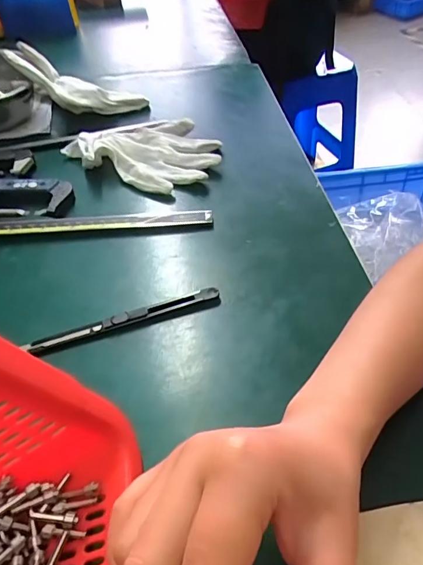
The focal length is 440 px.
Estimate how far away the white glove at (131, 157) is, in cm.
45.7
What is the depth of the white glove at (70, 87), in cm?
49.2
